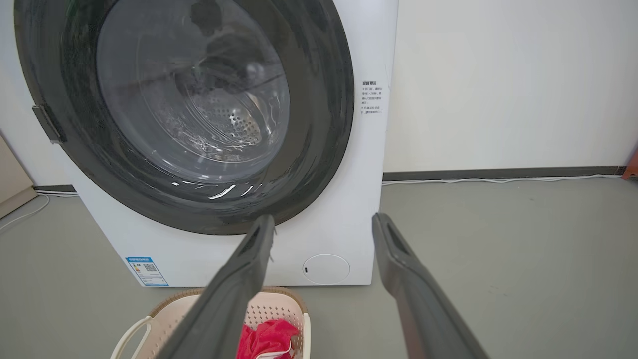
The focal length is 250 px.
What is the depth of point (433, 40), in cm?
70.1
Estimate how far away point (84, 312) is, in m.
0.62
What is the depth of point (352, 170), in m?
0.43
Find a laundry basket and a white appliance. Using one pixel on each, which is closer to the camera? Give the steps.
Laundry basket: pixel (275, 303), depth ~ 47.9 cm
White appliance: pixel (211, 61), depth ~ 37.9 cm
Compare the depths: 37.9 < 47.9
Closer: white appliance
